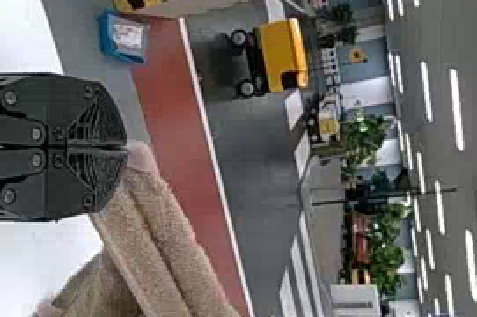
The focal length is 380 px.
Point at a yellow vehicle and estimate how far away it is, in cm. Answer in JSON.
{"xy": [270, 44], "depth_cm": 398.1}
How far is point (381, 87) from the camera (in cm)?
1227.2
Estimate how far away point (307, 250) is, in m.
6.359
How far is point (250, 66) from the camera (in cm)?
418.6
